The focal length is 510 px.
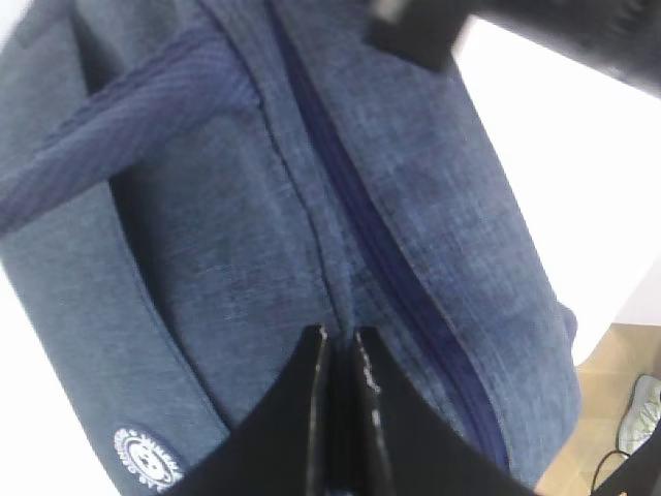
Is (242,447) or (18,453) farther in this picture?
(18,453)

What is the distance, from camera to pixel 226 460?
2.66 inches

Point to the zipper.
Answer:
(360, 226)

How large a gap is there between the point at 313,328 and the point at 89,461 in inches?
9.25

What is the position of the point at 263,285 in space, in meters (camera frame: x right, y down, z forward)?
(-0.017, 0.014, 0.130)

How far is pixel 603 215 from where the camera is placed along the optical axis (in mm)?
487

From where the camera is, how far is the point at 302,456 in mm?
69

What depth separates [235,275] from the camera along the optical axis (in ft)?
0.440

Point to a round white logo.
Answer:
(144,457)

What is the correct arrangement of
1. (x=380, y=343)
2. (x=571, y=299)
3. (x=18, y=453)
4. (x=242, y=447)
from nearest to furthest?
(x=242, y=447) → (x=380, y=343) → (x=18, y=453) → (x=571, y=299)

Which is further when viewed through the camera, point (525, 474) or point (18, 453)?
point (18, 453)

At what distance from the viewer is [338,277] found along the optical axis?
4.69 inches

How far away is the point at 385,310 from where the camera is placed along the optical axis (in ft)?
0.397

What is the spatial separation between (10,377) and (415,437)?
265 mm

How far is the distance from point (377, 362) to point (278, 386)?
0.020 meters

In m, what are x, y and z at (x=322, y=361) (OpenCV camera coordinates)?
(-0.002, 0.025, 0.099)

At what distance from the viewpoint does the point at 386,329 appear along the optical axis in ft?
0.397

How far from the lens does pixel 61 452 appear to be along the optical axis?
0.900 feet

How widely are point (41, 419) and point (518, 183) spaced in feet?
1.238
